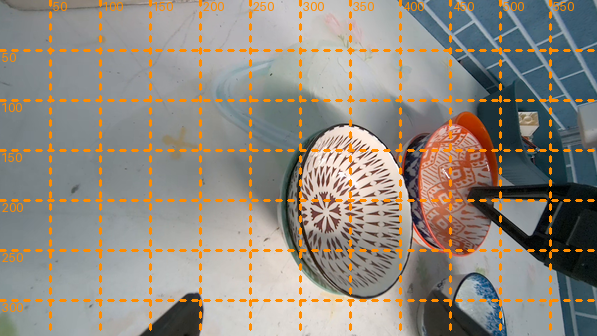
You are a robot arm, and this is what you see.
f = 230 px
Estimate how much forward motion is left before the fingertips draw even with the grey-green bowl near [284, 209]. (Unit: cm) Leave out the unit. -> 5.8
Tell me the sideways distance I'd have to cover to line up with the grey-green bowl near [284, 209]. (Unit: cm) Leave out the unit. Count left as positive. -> 1.8
